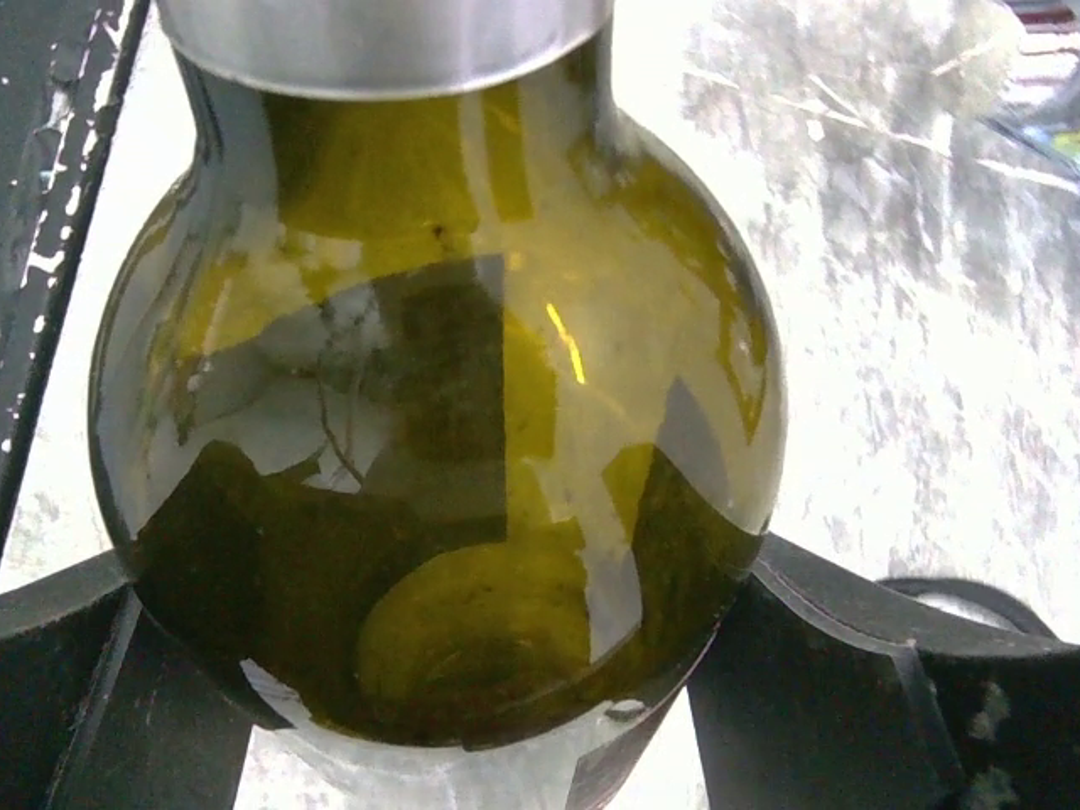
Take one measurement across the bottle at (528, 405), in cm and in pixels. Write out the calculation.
Actual size ≈ 7.7 cm
Edges: (91, 405), (783, 405)
Apparent size = 783 − 91 = 692 px
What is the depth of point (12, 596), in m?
0.08
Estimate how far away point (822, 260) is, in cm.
29.3
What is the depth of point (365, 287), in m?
0.06
